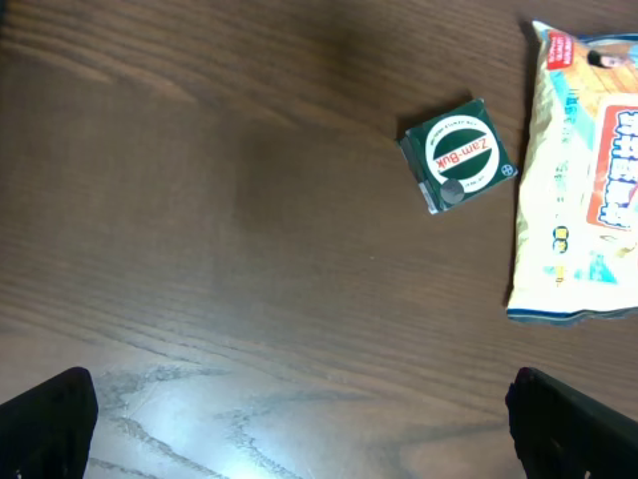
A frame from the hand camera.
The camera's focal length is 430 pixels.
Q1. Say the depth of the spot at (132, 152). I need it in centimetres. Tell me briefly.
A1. 29.8 centimetres or so.

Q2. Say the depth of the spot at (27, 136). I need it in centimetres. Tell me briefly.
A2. 28.8 centimetres or so.

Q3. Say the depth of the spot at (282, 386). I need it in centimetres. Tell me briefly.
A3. 30.5 centimetres or so.

